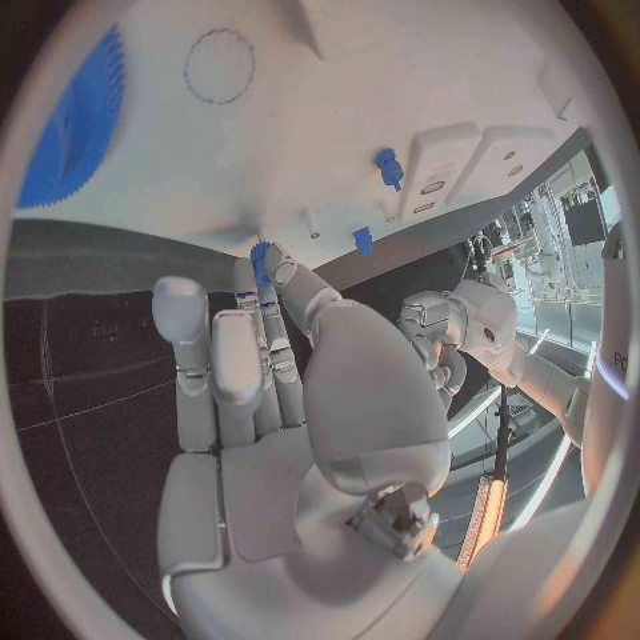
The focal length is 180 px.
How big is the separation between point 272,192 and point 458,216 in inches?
12.77

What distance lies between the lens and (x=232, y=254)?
15.0 cm

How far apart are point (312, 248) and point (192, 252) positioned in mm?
132

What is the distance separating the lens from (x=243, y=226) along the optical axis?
0.121 metres

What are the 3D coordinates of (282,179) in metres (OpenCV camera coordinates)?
(-0.019, -0.067, 0.094)

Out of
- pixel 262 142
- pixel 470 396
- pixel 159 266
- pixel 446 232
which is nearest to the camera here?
pixel 262 142

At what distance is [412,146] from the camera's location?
0.287ft

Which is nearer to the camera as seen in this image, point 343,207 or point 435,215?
point 343,207

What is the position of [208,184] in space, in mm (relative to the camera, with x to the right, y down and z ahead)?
(-56, -57, 75)

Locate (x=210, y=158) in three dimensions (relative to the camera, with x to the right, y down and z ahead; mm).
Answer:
(-48, -60, 61)

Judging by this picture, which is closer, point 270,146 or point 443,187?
point 270,146

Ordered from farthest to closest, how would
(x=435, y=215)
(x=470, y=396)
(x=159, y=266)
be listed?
(x=470, y=396) > (x=435, y=215) > (x=159, y=266)

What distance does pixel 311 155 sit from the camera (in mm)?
84

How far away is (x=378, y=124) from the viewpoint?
0.072 metres

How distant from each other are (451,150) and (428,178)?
0.030 meters

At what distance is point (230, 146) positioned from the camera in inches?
2.40

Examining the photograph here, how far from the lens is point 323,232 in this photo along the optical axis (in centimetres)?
18.1

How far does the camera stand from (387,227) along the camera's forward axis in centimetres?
21.6

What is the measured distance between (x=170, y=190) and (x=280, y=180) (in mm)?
63

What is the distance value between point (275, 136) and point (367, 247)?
156mm

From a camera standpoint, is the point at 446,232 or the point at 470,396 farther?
the point at 470,396

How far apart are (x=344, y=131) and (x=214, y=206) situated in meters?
0.082

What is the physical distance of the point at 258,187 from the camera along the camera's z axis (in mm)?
92
